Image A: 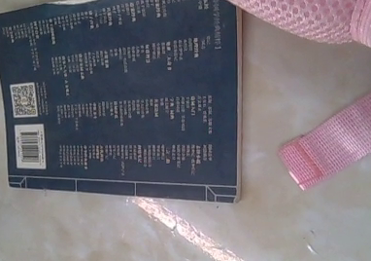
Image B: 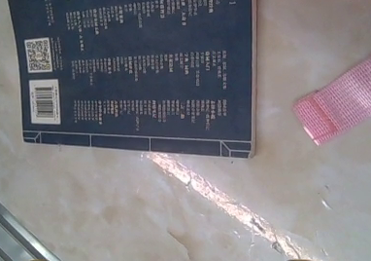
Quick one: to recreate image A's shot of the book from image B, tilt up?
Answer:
yes
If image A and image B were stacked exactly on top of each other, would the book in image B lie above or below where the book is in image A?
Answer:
above
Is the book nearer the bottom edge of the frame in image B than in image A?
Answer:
no
